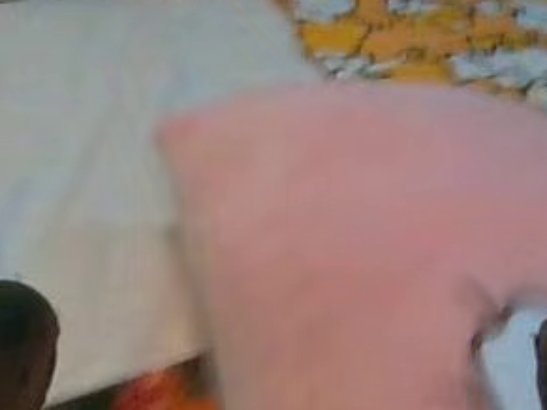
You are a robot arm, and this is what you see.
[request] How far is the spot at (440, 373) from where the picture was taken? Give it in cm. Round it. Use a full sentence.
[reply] Looking through the camera, the spot at (440, 373) is about 21 cm away.
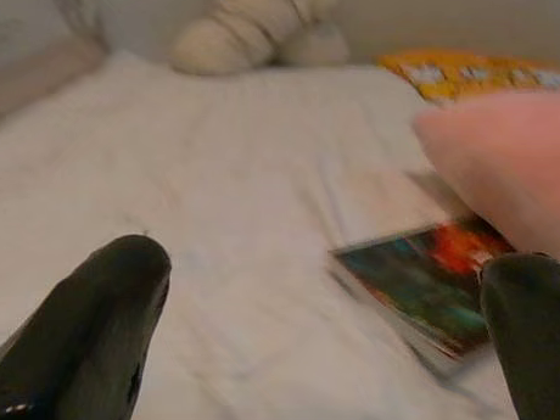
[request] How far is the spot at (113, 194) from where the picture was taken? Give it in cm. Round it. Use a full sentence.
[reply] Looking through the camera, the spot at (113, 194) is about 57 cm away.
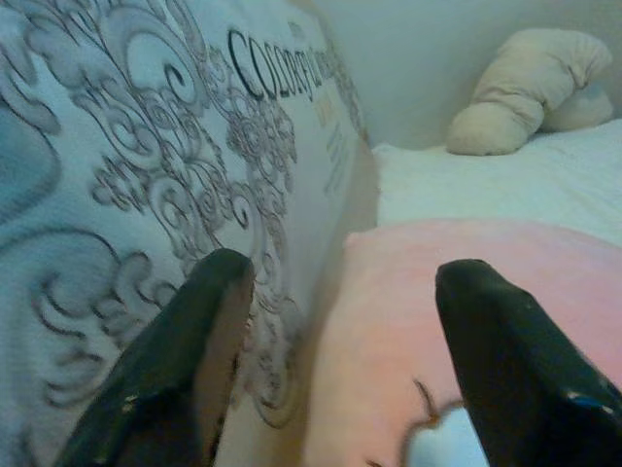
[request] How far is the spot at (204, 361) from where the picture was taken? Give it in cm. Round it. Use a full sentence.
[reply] Looking through the camera, the spot at (204, 361) is about 6 cm away.
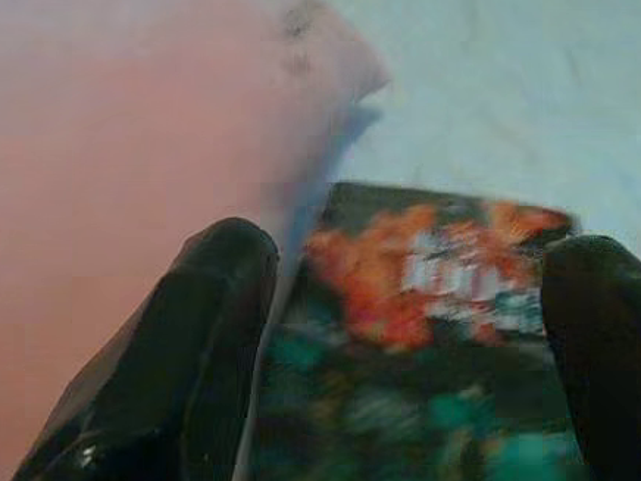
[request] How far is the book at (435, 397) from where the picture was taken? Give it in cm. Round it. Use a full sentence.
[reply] Looking through the camera, the book at (435, 397) is about 26 cm away.
